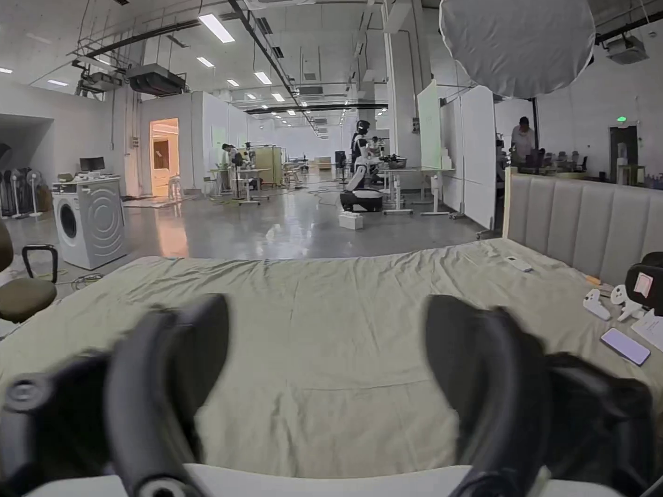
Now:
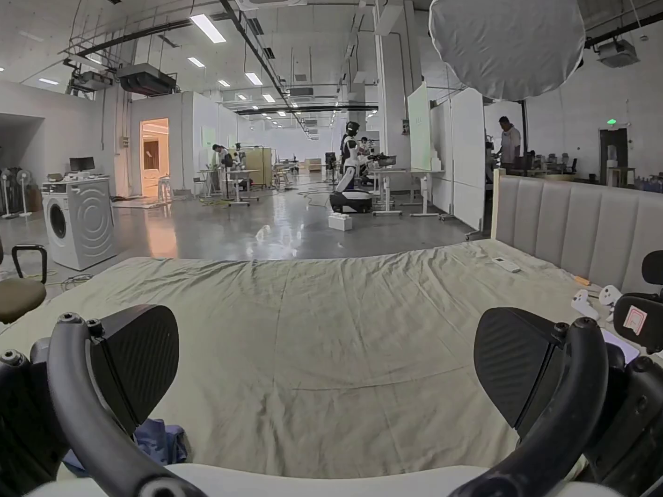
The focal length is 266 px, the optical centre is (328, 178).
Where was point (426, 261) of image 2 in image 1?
[438, 260]
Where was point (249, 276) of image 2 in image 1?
[261, 275]
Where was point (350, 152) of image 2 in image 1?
[361, 150]
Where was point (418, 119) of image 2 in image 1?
[429, 117]
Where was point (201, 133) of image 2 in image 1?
[211, 133]
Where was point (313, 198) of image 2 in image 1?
[323, 197]
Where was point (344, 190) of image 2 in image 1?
[354, 189]
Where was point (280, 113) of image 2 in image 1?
[290, 112]
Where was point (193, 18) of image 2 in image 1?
[202, 18]
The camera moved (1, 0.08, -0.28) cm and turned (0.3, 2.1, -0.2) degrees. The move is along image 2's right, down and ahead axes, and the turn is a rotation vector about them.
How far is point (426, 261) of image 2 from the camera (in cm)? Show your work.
In image 1: (438, 260)
Lens distortion: too large to triangulate
Depth ≈ 109.4 cm
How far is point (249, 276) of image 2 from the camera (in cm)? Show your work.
In image 1: (261, 275)
Lens distortion: too large to triangulate
Depth ≈ 100.5 cm
